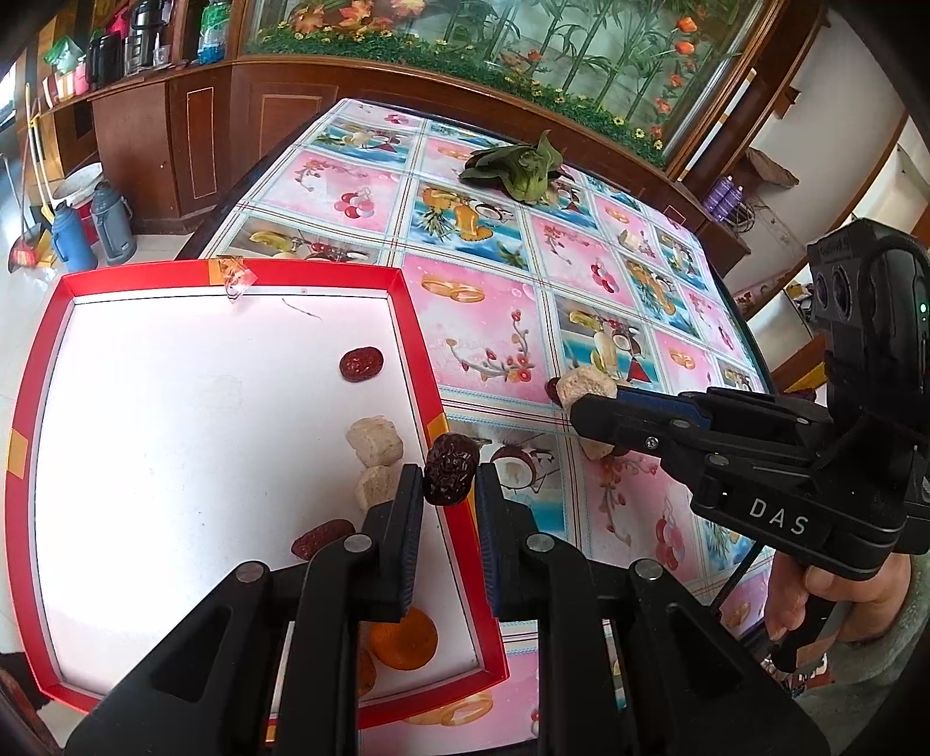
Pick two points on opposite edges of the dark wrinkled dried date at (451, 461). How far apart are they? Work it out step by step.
Actual span ≈ 2.6 cm
Edges: (438, 505), (460, 434)
Span in the image = √((460 - 438)² + (505 - 434)²) = 74 px
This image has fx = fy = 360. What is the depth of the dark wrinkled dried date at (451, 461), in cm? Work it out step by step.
Depth = focal length × actual span / span in the image = 360 × 2.6 / 74 = 12.6 cm
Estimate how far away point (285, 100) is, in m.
0.873
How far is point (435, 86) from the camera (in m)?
0.900
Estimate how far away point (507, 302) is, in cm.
30.3
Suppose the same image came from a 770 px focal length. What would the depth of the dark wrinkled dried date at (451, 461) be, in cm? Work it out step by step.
Depth = focal length × actual span / span in the image = 770 × 2.6 / 74 = 27.1 cm
